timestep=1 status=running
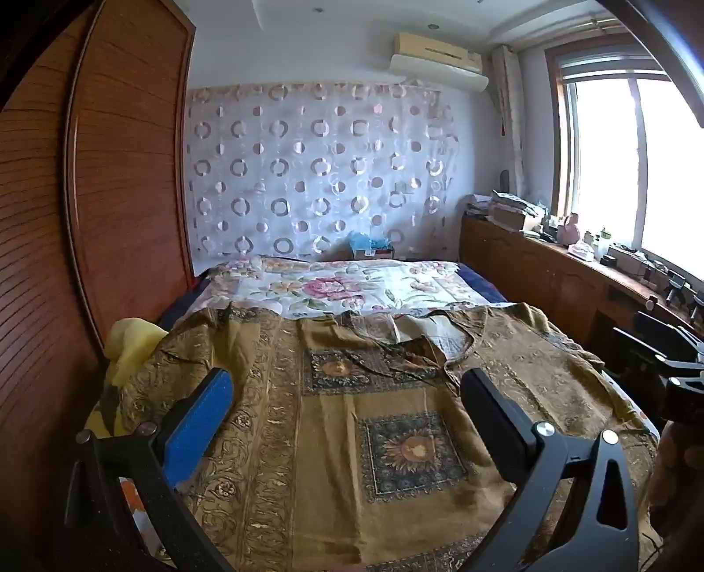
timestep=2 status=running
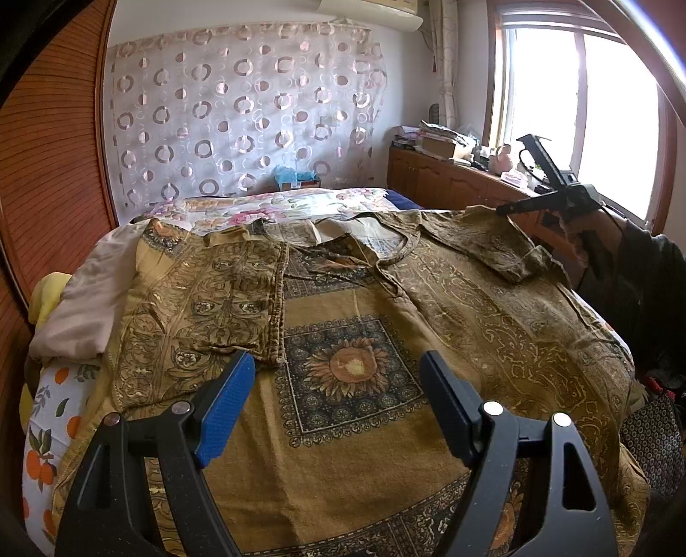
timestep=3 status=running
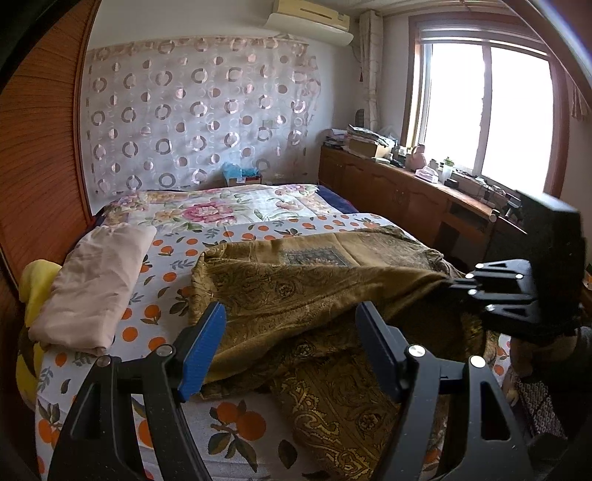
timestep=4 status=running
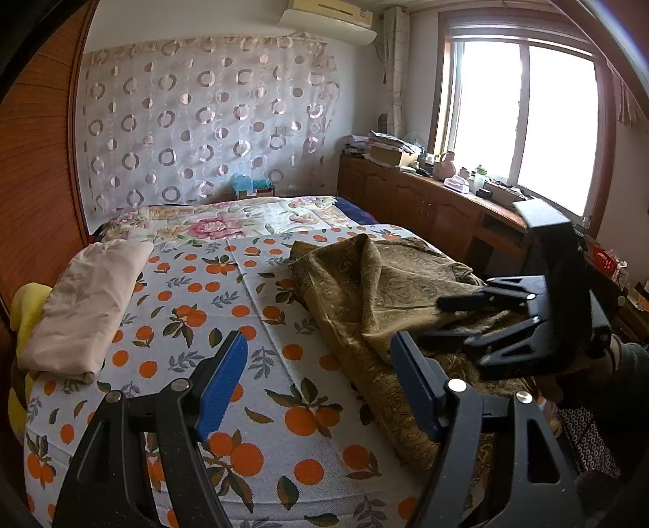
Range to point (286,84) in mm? 1582
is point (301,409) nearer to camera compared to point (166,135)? yep
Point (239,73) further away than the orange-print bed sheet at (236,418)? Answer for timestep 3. yep
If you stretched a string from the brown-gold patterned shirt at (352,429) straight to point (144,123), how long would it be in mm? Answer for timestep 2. 2133
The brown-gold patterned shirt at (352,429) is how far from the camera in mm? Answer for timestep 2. 139
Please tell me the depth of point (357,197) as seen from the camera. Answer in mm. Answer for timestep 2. 1340
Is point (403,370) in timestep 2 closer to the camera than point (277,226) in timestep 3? yep
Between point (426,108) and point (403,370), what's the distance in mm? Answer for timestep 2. 2497
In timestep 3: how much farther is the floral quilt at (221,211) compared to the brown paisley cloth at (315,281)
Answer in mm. 865
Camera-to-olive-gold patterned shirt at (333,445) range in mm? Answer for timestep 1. 222
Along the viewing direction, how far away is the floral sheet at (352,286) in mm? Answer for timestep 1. 1222
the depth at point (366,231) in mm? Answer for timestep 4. 483
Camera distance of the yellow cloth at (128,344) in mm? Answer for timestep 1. 380
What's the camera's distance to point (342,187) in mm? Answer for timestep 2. 2074
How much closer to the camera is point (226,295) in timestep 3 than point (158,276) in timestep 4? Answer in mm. 45
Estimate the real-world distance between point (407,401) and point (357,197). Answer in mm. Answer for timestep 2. 1307
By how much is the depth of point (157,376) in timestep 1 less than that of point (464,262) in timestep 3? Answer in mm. 1000
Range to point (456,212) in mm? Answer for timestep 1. 2091
